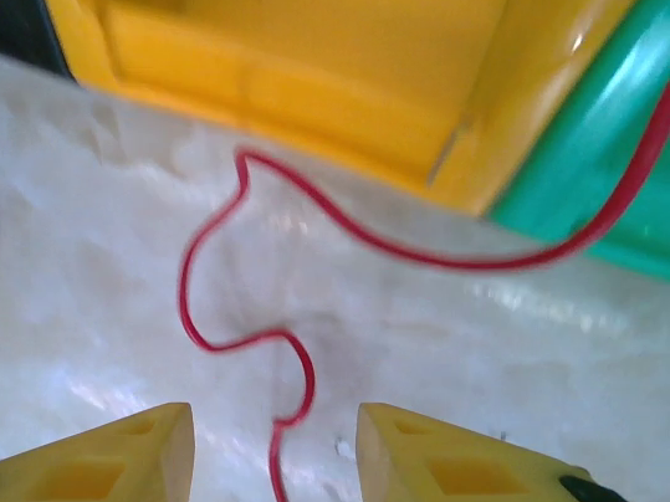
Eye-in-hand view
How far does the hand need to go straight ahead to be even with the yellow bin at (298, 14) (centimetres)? 10.3
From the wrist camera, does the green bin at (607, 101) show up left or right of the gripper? right
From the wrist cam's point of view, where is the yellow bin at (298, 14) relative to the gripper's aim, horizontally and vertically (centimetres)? 0.8 to the right, 7.0 up
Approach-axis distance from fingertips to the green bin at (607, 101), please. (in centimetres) 2.1
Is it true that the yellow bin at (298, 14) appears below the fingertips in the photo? no
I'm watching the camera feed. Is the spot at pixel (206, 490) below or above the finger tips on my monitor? below
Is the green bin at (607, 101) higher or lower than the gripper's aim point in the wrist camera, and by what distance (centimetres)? 5.7 up
